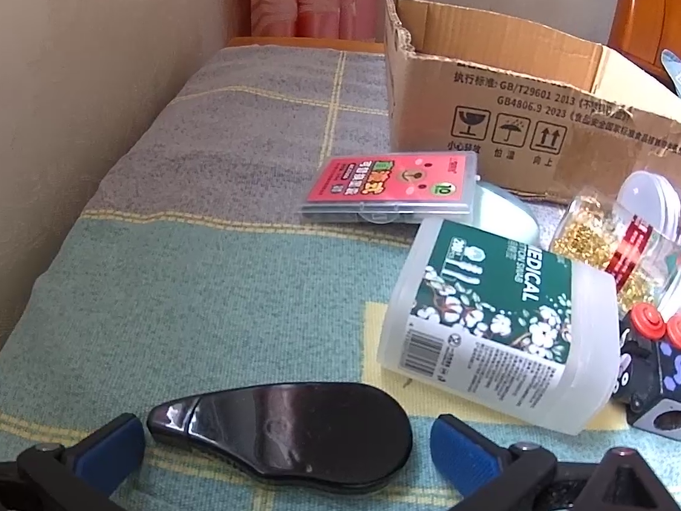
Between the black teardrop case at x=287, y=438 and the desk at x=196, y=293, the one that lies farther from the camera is the desk.
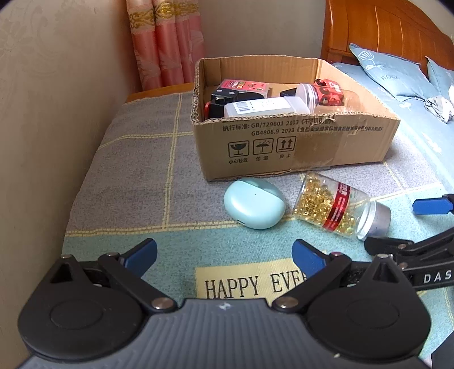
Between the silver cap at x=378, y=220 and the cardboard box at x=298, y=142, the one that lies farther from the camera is the cardboard box.
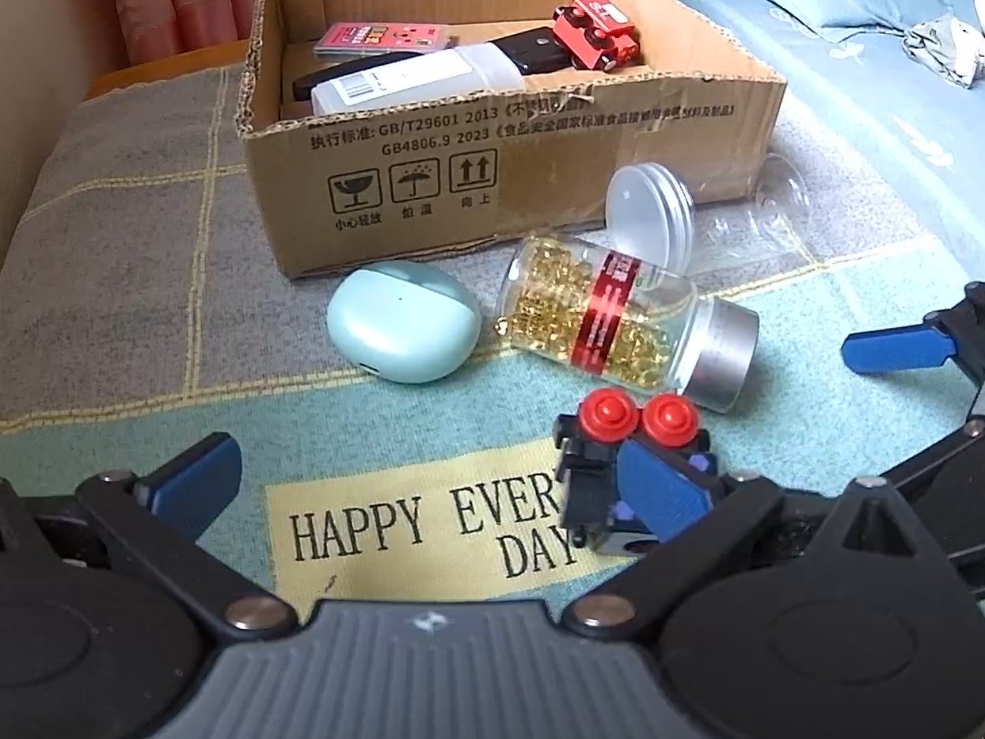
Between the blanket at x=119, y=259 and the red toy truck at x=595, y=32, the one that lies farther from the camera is the red toy truck.
